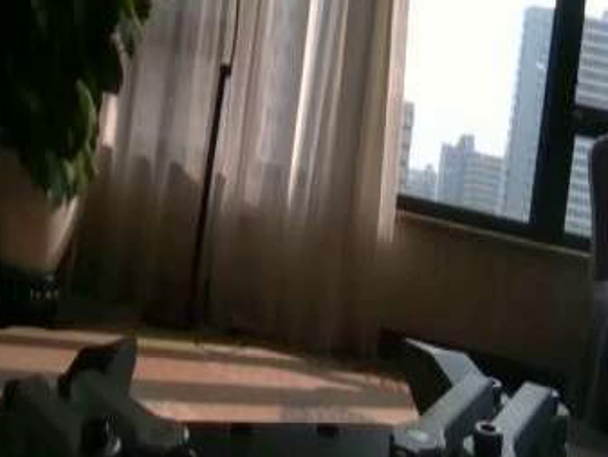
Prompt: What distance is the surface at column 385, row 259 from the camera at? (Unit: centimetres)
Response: 247.8

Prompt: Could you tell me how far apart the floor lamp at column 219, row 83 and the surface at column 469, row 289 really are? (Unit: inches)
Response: 48.7

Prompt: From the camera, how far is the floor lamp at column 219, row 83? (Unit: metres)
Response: 2.290

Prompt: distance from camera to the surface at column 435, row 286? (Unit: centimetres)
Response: 256.8

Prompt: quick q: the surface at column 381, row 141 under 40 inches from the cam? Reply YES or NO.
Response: NO

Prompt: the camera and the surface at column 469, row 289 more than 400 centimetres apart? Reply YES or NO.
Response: NO

